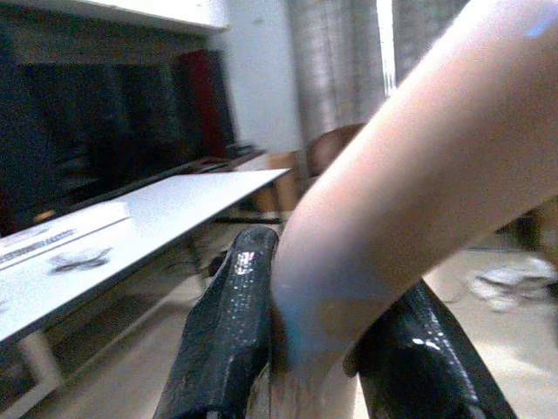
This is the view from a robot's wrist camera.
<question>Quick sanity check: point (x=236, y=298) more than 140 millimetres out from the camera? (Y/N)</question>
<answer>N</answer>
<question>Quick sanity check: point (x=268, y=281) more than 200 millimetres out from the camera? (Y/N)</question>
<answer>N</answer>
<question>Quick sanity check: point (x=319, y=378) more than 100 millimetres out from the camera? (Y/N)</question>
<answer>N</answer>
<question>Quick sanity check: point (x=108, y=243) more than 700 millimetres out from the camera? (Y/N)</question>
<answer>Y</answer>
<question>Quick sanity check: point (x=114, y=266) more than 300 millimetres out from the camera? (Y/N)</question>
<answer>Y</answer>
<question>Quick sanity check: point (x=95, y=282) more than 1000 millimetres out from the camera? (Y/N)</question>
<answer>N</answer>
